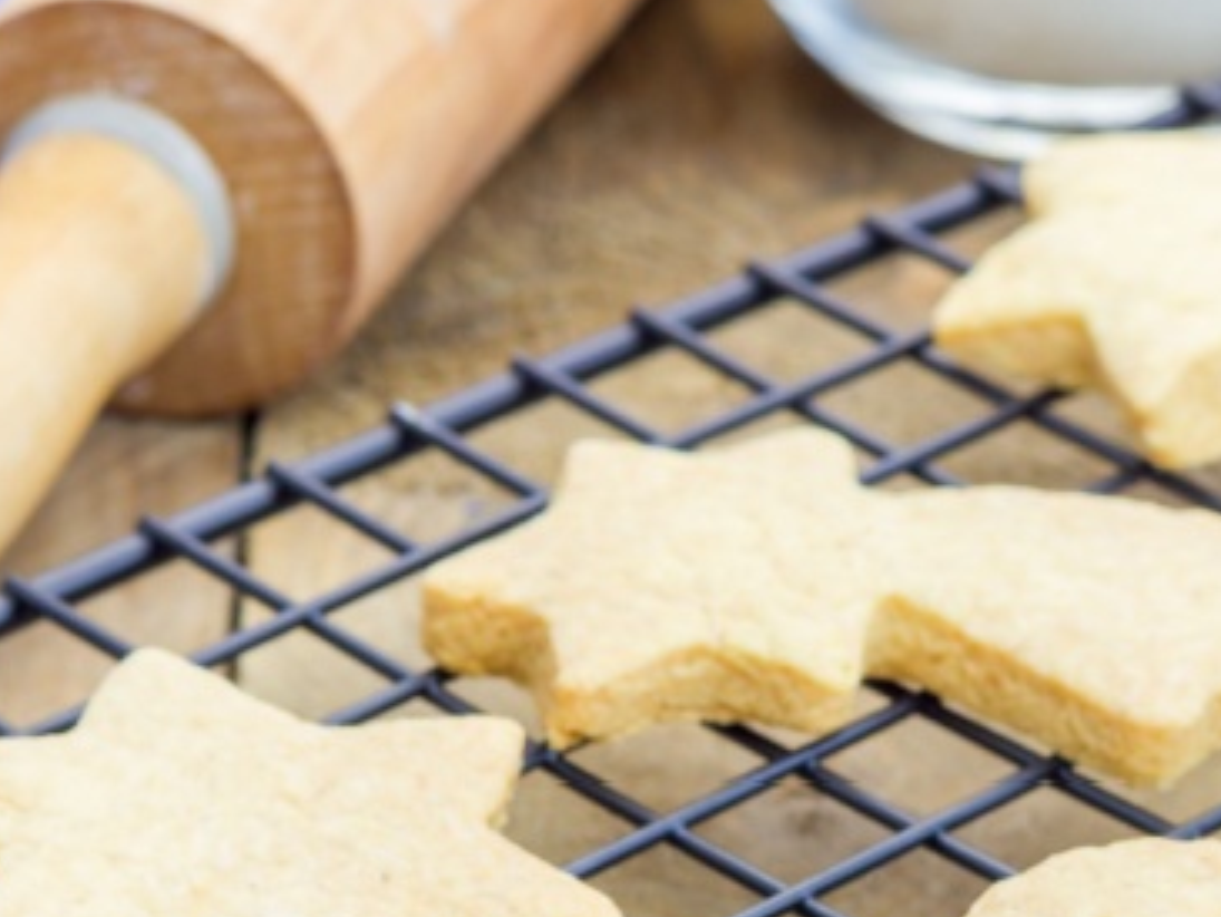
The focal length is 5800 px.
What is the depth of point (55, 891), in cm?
54.0
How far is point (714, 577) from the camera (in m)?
0.577
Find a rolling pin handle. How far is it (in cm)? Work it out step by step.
Position in the image: (158, 152)
Edge pixels: (58, 98), (232, 232)
Span in the image = sqrt((232 - 58)^2 + (232 - 98)^2) = 220 px
Physical span: about 2.4 cm
Depth = focal length * physical span / span in the image = 5800 * 2.4 / 220 = 63.3 cm
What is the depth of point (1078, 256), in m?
0.616
